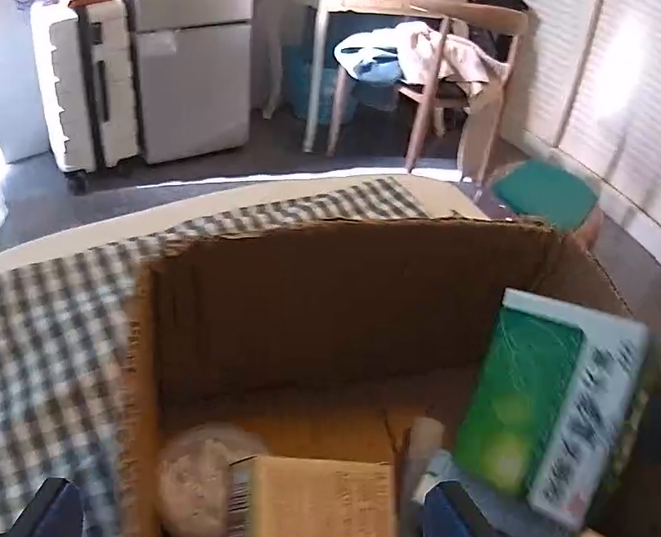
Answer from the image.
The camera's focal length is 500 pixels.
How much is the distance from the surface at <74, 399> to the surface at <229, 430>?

0.147 m

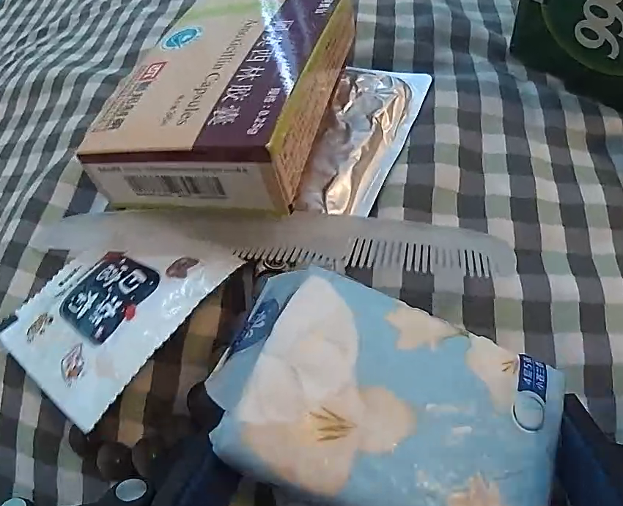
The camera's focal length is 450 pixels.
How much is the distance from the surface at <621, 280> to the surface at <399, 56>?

0.135 m

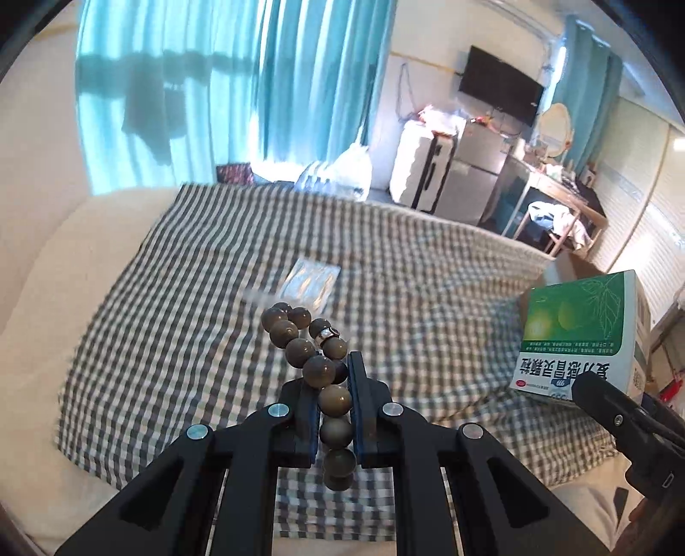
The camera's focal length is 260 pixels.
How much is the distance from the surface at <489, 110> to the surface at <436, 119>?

0.595 m

